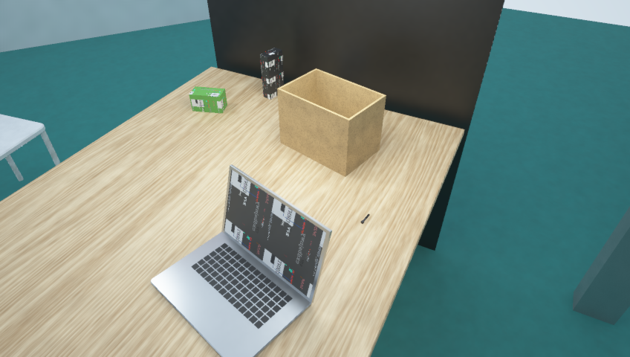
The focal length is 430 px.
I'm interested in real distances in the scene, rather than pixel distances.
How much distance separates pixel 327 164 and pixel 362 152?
125mm

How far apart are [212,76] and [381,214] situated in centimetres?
112.3

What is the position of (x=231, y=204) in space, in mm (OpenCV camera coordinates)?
(-225, 71, 1151)

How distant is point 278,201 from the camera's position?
102.2 centimetres

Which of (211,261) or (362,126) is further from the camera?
(362,126)

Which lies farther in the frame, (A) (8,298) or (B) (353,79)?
(B) (353,79)

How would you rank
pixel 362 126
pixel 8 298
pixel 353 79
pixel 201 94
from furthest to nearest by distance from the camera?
1. pixel 353 79
2. pixel 201 94
3. pixel 362 126
4. pixel 8 298

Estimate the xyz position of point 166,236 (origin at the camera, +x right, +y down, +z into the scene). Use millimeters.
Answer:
(-423, 164, 1213)

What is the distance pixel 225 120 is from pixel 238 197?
64.3 centimetres

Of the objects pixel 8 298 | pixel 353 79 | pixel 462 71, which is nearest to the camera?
pixel 8 298

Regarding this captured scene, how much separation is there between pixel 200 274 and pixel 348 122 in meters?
0.60

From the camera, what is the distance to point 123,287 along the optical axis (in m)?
1.08

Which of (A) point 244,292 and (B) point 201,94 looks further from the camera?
(B) point 201,94

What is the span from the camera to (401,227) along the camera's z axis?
1.24 m

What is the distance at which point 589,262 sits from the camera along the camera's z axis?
2.11 meters

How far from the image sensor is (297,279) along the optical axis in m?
1.04

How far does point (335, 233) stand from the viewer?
1.22m

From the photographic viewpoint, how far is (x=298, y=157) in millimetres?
1499

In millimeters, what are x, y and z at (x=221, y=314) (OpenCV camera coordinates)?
(-220, 321, 1007)

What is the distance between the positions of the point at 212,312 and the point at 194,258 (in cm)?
17.9

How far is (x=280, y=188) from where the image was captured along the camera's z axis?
4.499 ft

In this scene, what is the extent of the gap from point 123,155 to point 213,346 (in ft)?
2.77

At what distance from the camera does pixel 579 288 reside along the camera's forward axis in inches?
74.42
